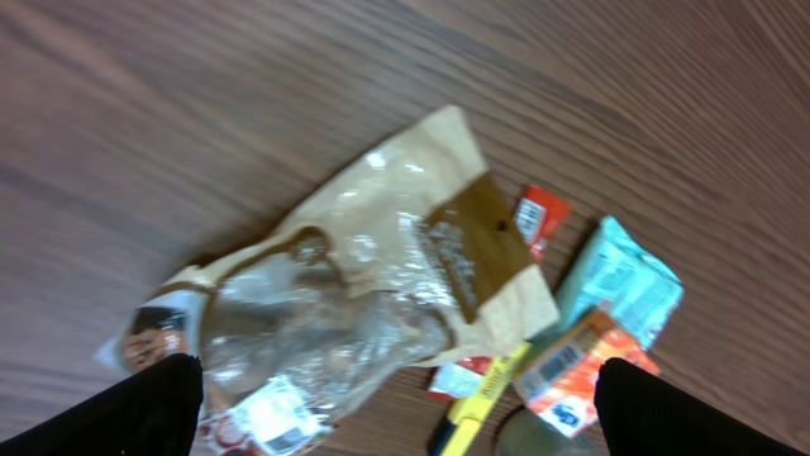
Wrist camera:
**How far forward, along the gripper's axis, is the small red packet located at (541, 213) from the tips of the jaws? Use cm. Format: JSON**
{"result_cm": 16.6}

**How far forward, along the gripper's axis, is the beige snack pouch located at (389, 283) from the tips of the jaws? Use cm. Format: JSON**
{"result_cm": 12.2}

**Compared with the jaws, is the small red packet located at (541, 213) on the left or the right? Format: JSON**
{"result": "right"}

